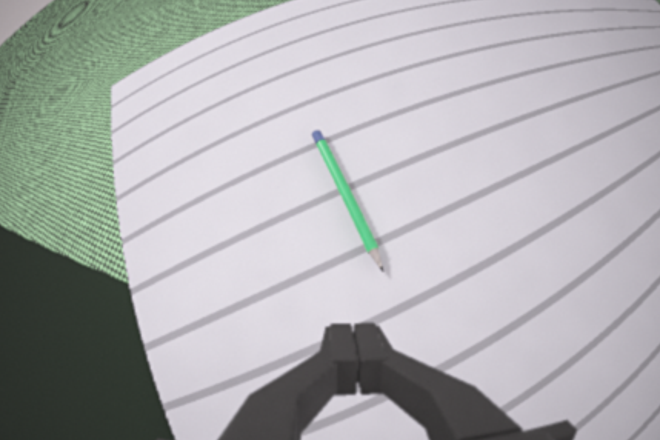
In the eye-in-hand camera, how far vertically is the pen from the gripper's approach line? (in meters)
0.059 metres up
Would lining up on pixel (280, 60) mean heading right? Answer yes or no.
no
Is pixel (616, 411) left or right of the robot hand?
right
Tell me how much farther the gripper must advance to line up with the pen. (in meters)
approx. 0.094 metres
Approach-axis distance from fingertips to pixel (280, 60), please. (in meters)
approx. 0.180 metres
